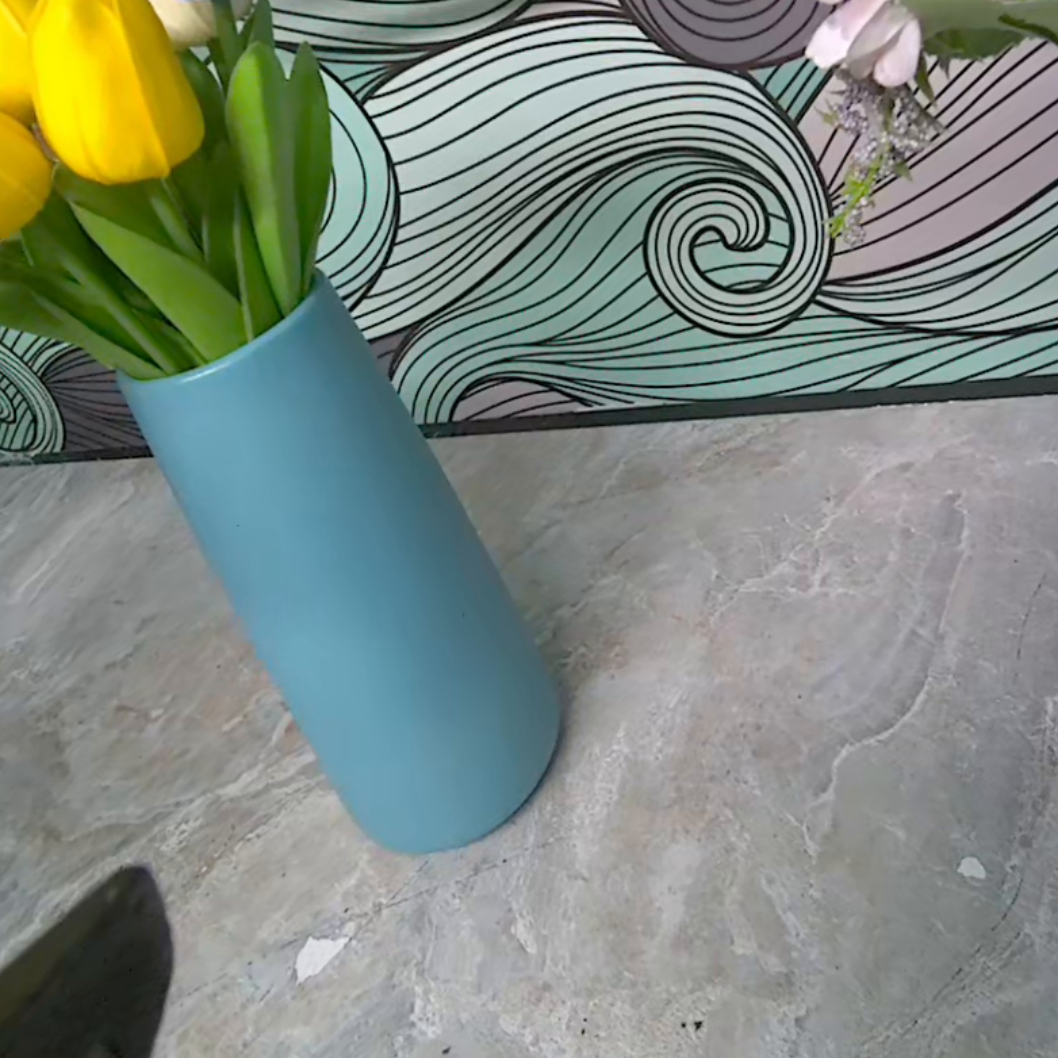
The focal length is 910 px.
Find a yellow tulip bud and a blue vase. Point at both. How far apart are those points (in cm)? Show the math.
Yellow tulip bud: pixel (118, 110), depth ≈ 21.0 cm
Blue vase: pixel (299, 464), depth ≈ 27.2 cm
Difference in the image plane ≈ 8.3 cm
Depth difference = 27.2 - 21.0 = 6.2 cm
Straight-line distance = √(difference in the image plane² + depth difference²) = √(8.3² + 6.2²) = 10.4 cm
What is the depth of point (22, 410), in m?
0.798
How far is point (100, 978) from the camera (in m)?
0.085
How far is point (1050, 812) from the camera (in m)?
0.331
